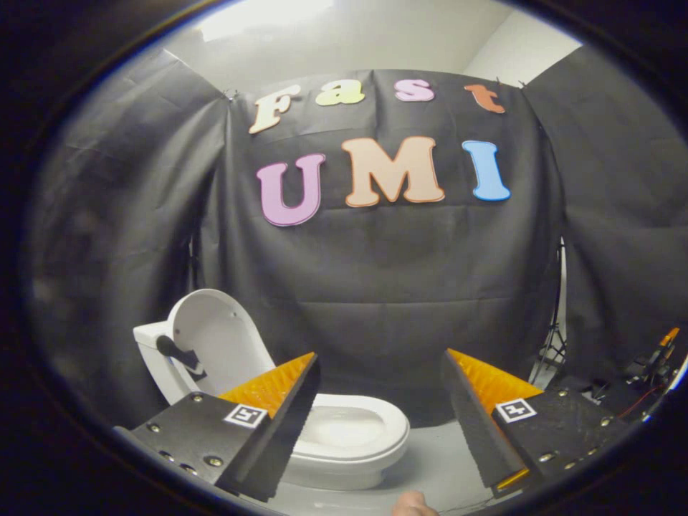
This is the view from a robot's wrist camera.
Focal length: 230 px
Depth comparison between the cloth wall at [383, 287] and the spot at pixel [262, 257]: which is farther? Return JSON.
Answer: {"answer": "spot at pixel [262, 257]"}
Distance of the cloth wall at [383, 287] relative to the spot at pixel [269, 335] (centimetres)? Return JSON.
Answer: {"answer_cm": 52.5}
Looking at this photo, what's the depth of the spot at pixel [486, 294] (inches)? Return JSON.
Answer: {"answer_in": 27.4}
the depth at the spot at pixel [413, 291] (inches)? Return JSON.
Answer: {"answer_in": 30.2}
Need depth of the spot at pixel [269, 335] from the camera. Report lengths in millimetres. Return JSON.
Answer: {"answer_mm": 897}
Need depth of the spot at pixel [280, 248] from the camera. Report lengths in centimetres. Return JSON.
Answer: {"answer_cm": 89.8}
